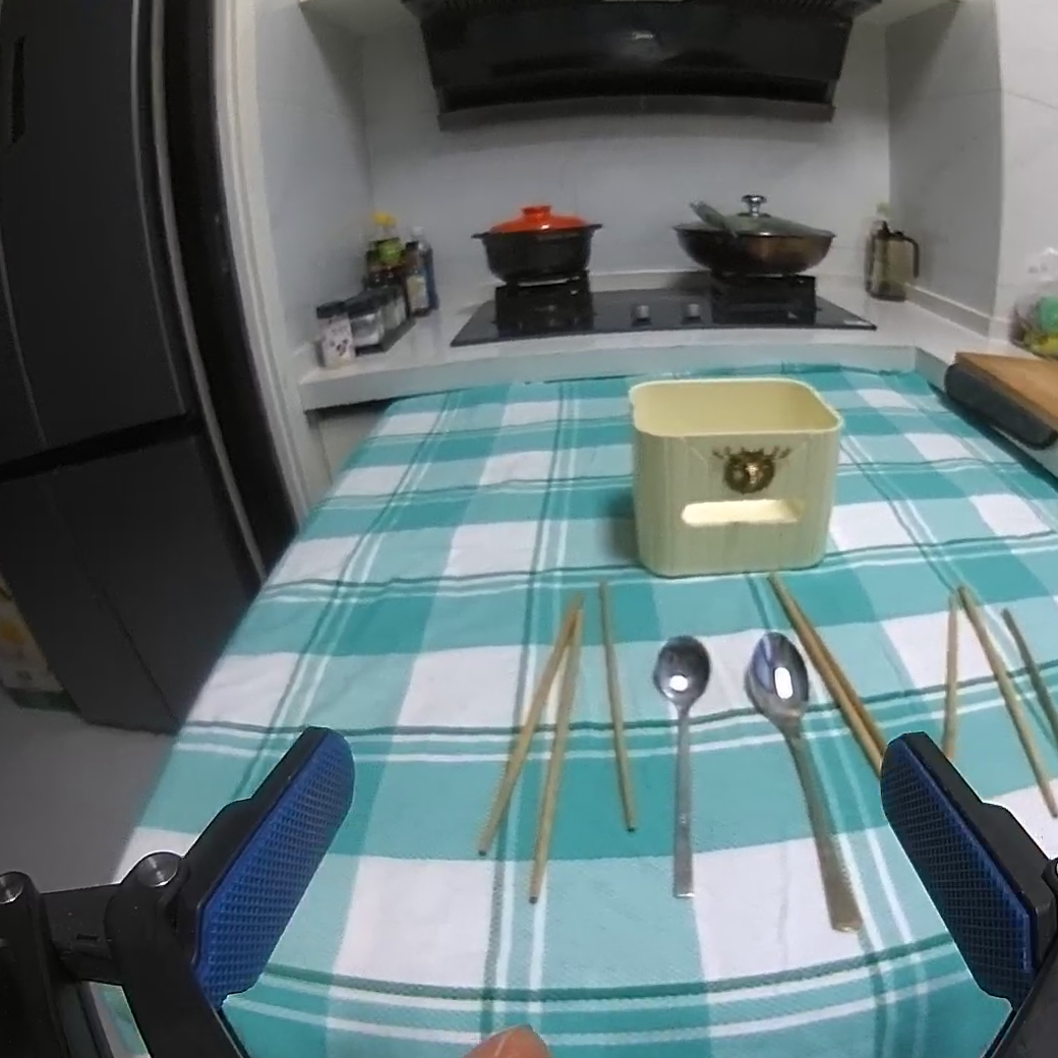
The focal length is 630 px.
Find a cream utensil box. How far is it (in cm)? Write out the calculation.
Location: (735, 460)
Opposite edges: (634, 480), (835, 471)
Apparent size = √((835 − 634)² + (480 − 471)²) = 201 px
Physical size ≈ 15.7 cm
Distance = focal length × physical size ÷ apparent size = 630 × 15.7 ÷ 201 = 49.2 cm
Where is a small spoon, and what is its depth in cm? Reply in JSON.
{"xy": [684, 662], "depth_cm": 39.9}
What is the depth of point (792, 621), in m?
0.451
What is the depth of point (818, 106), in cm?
111.2
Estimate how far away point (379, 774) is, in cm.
34.9
